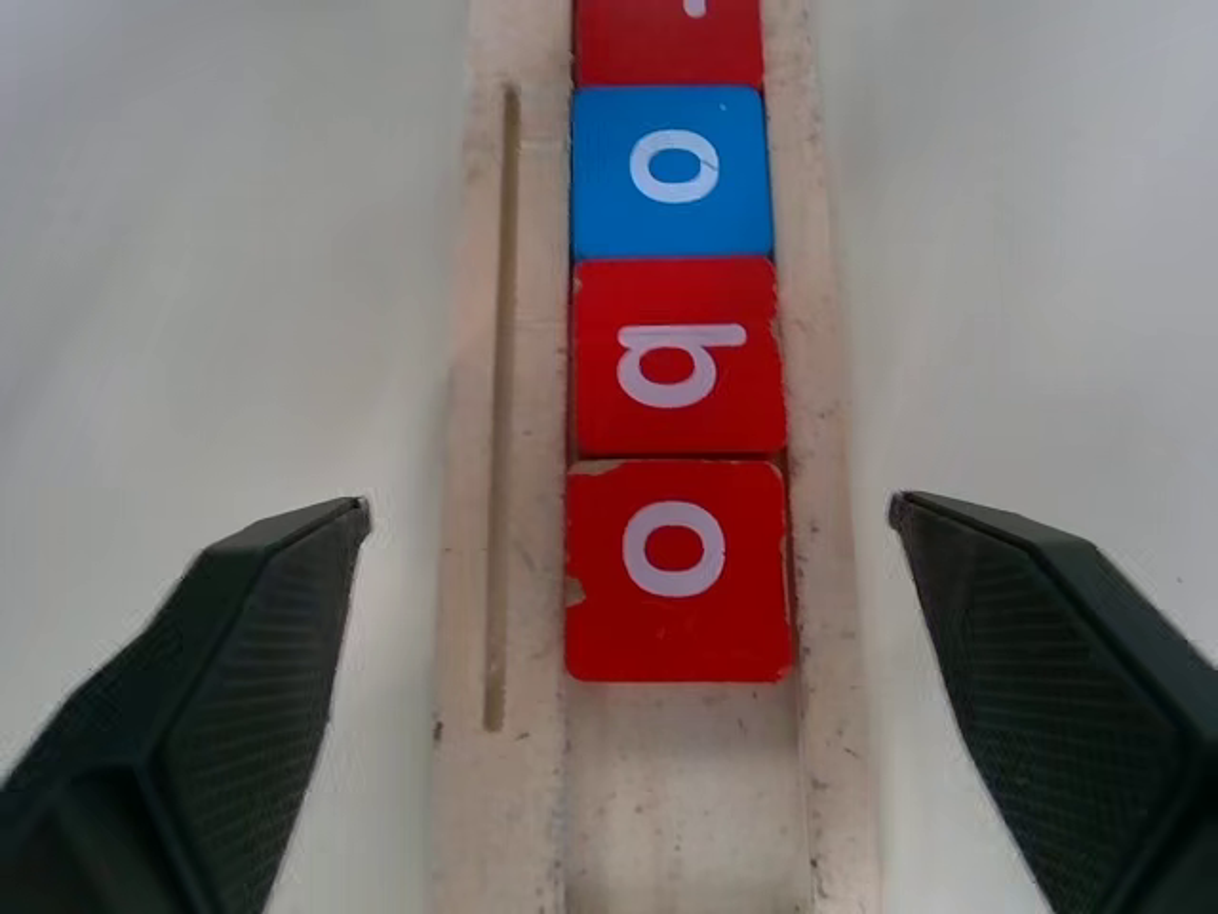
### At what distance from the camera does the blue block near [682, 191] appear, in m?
Close to 0.115 m.

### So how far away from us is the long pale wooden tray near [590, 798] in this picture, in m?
Roughly 0.105 m from the viewpoint.

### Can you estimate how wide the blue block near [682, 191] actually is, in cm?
About 3.0 cm, judging by the image.

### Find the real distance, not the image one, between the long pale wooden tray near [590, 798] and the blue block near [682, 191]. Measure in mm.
About 90 mm.

